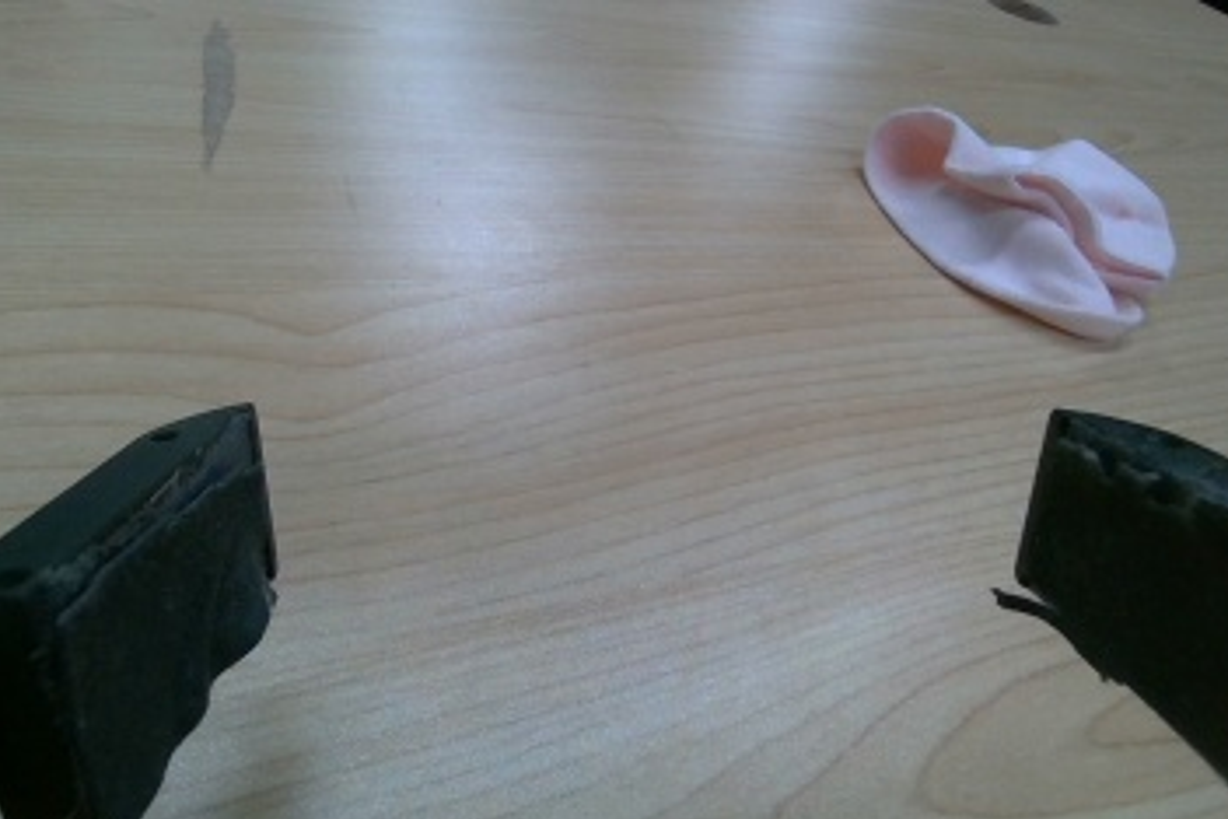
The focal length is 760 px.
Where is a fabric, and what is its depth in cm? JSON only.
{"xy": [1037, 225], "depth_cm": 22.9}
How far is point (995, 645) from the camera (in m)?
0.142
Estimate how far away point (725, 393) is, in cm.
17.5
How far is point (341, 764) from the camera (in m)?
0.106
